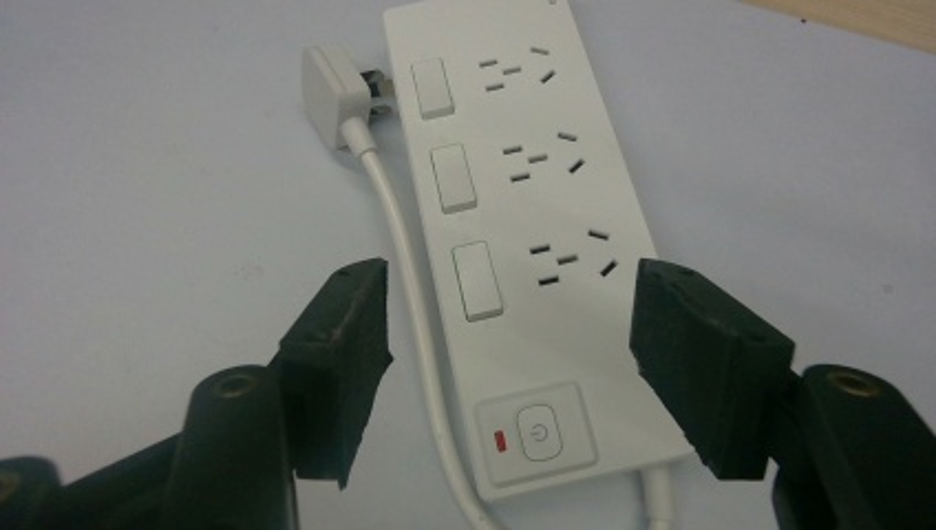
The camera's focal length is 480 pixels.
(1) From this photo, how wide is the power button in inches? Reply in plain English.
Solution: The power button measures 0.5 in across.
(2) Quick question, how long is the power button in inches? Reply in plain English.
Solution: The estimate for the length of the power button is 0.7 in.
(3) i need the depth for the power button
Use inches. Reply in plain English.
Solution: In camera coordinates, the power button has a depth of 6.4 in.
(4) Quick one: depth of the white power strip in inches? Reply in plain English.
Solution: The image puts the white power strip at a depth of 7.3 in.
